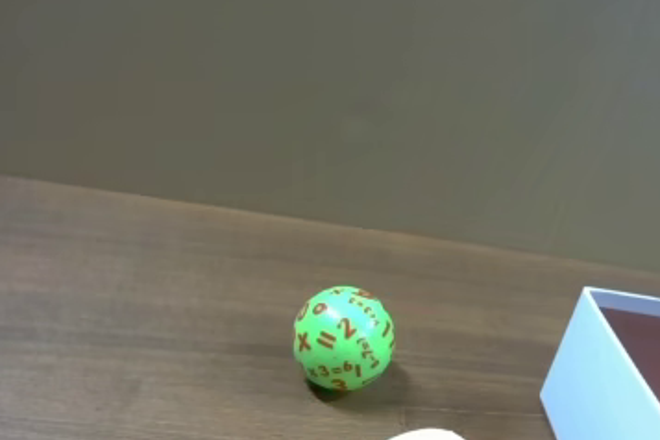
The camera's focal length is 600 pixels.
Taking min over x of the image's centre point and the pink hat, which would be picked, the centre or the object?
the centre

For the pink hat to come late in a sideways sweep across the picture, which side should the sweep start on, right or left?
left

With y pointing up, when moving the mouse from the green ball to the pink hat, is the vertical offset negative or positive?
negative

